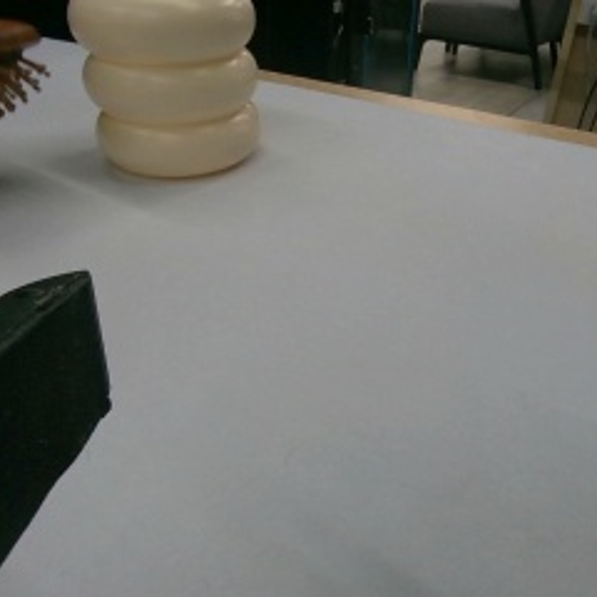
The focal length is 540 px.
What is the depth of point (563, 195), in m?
0.320
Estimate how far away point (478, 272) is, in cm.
25.0
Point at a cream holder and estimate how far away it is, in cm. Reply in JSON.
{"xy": [170, 65], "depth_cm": 29.1}
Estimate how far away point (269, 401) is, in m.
0.184
